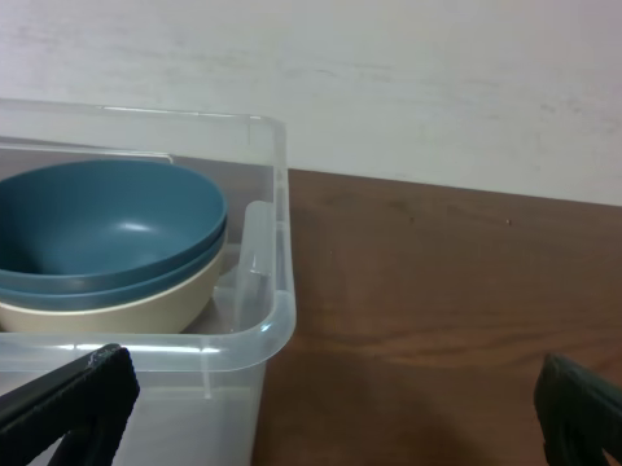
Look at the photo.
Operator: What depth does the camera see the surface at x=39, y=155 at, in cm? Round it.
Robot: 36
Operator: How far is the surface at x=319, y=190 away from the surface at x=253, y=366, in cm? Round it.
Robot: 42
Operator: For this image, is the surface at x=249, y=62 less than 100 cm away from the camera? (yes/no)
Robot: yes
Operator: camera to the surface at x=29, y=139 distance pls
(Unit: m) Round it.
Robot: 0.36
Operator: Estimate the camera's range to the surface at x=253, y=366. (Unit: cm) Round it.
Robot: 17
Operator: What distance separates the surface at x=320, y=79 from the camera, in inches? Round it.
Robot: 21
